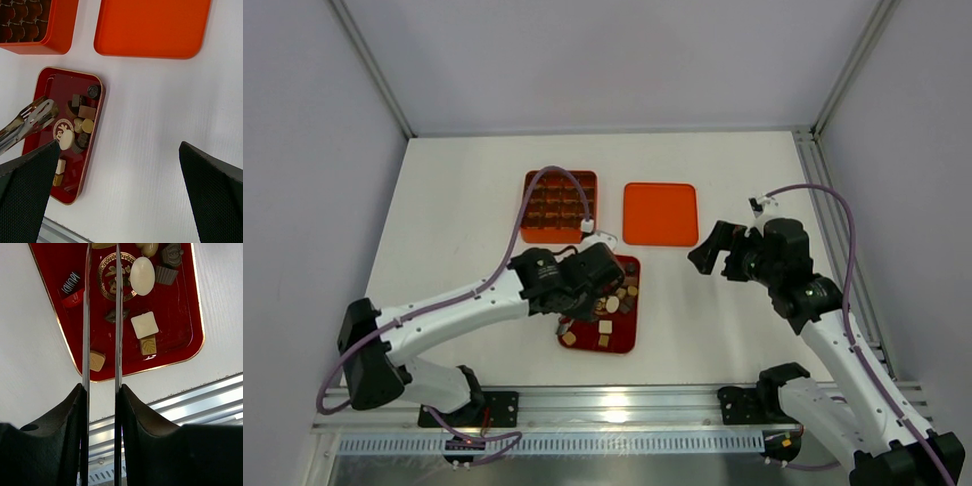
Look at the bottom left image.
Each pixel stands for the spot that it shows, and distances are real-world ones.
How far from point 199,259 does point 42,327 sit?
0.209 meters

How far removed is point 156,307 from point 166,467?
9.08 inches

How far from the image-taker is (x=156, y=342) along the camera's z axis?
274mm

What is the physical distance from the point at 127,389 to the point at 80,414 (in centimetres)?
4.4

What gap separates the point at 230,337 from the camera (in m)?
0.275

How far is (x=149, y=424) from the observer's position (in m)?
0.080

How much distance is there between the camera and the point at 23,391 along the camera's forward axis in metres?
0.302

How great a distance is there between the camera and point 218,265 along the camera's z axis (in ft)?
0.793

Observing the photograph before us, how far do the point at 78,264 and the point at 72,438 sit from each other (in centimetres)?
21.7

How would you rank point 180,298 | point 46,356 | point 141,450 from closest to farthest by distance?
point 141,450 < point 180,298 < point 46,356

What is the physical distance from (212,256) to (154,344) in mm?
118

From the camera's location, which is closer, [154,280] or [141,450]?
[141,450]

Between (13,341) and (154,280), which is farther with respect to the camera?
(13,341)

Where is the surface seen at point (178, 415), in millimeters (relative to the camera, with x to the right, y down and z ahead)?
(88, 79, 321)

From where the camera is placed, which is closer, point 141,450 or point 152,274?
point 141,450

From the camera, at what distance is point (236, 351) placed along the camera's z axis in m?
0.282

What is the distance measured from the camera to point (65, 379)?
295mm

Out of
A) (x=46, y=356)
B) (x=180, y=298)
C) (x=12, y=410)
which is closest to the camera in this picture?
(x=180, y=298)

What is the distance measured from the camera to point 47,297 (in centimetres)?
25.1

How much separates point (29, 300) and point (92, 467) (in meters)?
0.294

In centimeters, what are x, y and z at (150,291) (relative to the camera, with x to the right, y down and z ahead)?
(3.5, -8.8, 24.9)

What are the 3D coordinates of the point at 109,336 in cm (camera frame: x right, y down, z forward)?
(-1.6, -3.8, 27.0)

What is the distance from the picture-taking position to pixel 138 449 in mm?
65
